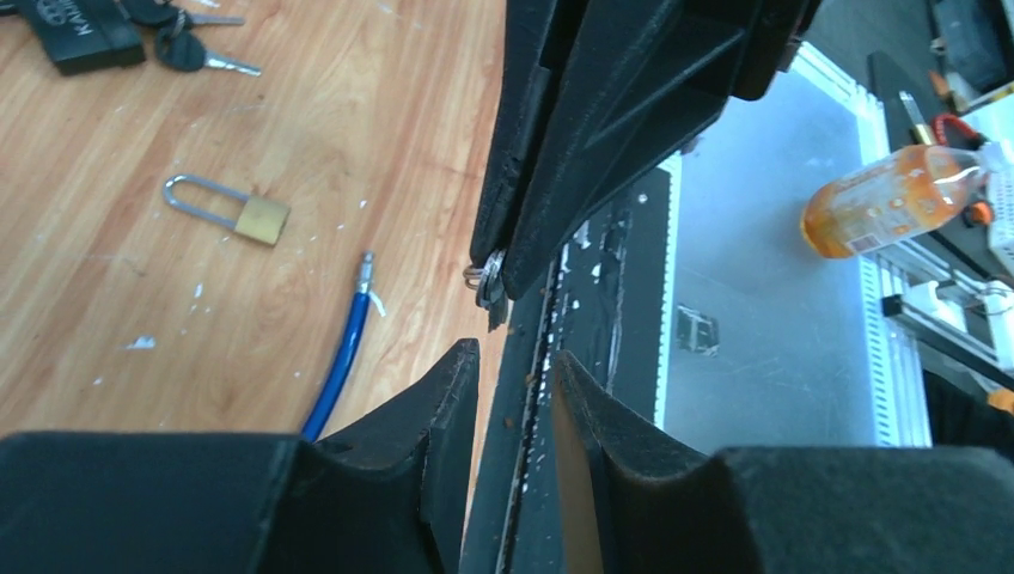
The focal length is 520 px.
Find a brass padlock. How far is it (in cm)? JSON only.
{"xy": [258, 224], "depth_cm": 33.6}
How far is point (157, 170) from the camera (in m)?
0.326
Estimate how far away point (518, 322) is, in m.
0.431
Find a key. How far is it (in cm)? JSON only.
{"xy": [181, 53], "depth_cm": 34.5}
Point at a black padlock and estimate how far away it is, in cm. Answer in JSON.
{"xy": [86, 30], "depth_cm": 30.7}
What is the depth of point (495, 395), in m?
0.402
